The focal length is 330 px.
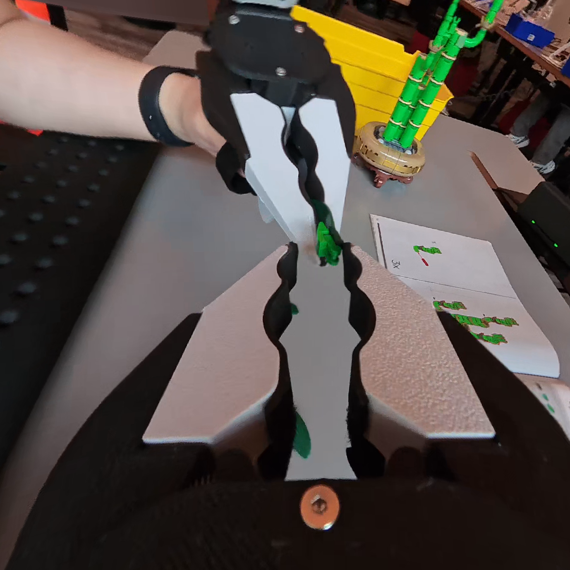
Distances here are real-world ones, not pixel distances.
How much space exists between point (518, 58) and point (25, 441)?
10.646 ft

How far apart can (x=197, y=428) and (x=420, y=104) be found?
1.444ft

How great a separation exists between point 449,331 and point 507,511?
44mm

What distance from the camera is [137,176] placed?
0.329m

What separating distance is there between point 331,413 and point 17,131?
0.522 m

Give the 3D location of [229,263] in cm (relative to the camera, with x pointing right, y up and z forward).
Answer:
(-4.6, 2.1, 30.8)

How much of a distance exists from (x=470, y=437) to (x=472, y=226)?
1.498 feet

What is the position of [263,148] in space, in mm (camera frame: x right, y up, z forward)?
(-10, 73, 175)

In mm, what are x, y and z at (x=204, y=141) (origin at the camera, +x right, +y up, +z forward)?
(-58, 110, 258)

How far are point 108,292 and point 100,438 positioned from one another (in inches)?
8.60

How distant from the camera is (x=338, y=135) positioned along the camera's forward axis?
0.188 meters

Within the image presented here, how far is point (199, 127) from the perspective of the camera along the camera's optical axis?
25.4 cm

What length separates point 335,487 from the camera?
53 millimetres

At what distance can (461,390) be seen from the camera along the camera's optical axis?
6.9cm

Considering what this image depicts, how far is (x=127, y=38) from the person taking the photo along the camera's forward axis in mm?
2163

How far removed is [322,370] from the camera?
0.259 meters

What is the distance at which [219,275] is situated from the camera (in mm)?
296

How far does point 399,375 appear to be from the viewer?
7.4cm
